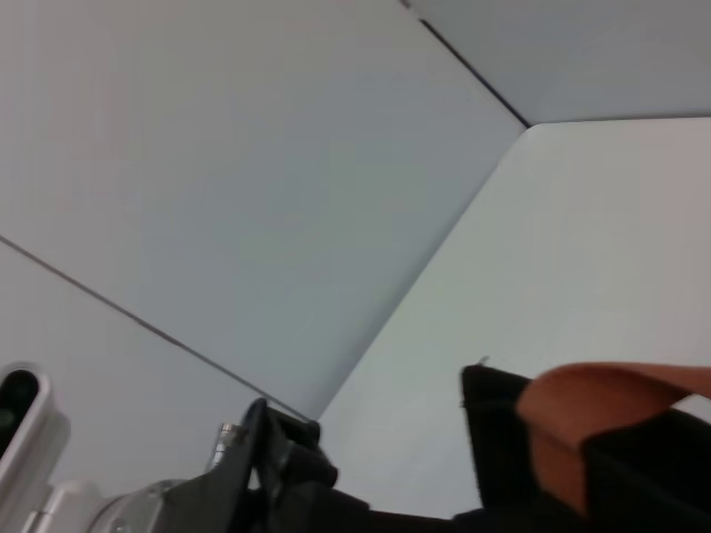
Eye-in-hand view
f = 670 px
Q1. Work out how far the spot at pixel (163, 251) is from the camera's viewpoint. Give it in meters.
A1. ~0.649 m.

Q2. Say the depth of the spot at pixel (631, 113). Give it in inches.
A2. ~23.5 in.

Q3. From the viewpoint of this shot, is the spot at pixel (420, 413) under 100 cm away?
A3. Yes.

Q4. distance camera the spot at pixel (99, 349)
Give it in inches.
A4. ~25.4 in.

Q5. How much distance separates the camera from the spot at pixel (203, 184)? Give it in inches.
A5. ~25.5 in.

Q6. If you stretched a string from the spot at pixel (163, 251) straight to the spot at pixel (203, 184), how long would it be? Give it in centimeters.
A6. ~7.5 cm.

